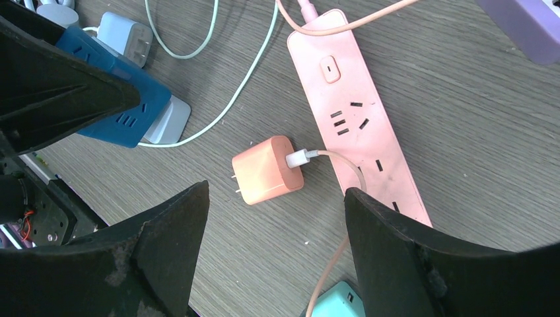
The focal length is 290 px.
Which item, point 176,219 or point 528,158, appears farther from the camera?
point 528,158

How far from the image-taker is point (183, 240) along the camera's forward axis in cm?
11.3

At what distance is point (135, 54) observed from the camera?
280 millimetres

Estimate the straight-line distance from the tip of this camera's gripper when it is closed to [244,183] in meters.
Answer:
0.074

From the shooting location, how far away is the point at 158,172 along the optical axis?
0.955ft

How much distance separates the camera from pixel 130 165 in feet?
1.005

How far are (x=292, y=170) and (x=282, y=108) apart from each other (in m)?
0.056

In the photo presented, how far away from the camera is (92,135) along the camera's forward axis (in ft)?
0.656

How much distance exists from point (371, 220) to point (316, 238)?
0.418 feet

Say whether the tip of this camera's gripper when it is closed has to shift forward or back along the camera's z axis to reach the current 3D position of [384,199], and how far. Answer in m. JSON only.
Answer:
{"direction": "forward", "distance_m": 0.030}

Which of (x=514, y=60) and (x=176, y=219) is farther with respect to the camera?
(x=514, y=60)

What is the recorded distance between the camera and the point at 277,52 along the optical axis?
0.236 meters

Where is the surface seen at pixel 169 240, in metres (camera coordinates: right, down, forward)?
(-0.039, 0.028, 0.098)

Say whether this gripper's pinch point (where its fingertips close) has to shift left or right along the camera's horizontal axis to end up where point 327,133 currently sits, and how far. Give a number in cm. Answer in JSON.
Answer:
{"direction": "right", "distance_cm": 3.4}

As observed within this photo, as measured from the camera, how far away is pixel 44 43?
0.149m

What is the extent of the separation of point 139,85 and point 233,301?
0.656 feet

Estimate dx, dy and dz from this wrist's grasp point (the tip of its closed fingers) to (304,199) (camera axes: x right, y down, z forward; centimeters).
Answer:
(2.1, 1.5, 8.0)

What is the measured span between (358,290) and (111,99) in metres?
0.220

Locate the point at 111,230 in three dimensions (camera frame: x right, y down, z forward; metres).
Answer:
(-0.052, 0.022, 0.086)

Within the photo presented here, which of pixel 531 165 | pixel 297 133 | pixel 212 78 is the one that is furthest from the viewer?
pixel 212 78

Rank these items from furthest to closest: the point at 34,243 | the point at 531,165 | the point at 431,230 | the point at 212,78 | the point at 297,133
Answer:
the point at 34,243 > the point at 212,78 > the point at 297,133 > the point at 531,165 > the point at 431,230

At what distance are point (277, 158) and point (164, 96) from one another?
0.360 feet

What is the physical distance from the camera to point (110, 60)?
0.187m

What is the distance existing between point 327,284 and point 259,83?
173 mm

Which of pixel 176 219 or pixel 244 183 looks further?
pixel 244 183

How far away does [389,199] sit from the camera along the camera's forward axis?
7.02 inches

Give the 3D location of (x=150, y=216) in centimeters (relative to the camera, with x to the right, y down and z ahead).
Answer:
(-4.5, 2.0, 9.8)
